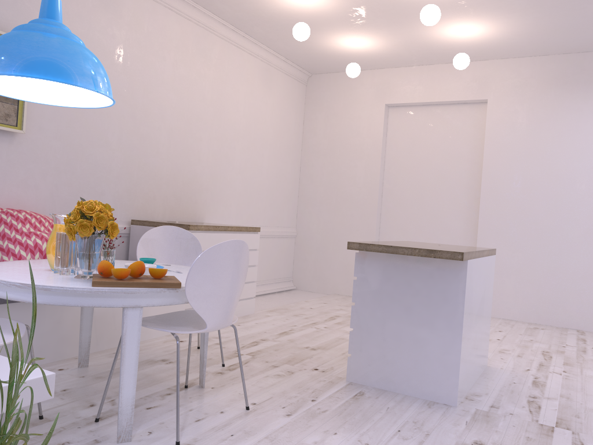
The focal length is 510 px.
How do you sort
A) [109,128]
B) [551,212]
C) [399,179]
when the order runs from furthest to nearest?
1. [399,179]
2. [551,212]
3. [109,128]

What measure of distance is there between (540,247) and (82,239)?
4.93 m

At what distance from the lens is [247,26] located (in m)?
5.40

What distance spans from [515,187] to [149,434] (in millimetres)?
4864

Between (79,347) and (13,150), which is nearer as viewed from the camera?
(79,347)

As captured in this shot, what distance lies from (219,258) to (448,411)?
150cm

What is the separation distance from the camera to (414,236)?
6401 millimetres

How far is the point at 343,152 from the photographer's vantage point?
6750 mm

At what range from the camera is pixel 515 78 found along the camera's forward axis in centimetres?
576

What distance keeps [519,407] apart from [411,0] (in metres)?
3.40

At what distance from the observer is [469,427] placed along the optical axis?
250cm

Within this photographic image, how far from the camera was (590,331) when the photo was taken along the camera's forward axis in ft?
17.5

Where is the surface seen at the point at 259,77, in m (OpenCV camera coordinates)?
(-0.43, -1.71, 6.05)

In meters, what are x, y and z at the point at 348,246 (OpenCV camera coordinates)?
(0.30, 0.14, 2.97)

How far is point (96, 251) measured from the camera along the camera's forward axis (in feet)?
7.30

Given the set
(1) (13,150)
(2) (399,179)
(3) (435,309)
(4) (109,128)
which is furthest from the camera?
(2) (399,179)

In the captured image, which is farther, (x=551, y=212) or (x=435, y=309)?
(x=551, y=212)

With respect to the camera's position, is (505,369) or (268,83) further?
(268,83)

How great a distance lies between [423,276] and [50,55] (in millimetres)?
2114

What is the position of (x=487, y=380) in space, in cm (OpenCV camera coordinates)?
(123, 102, 331)

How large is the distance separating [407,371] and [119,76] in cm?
323

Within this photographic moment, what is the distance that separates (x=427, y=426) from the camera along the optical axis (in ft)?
8.12

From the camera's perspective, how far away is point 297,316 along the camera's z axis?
5011 mm
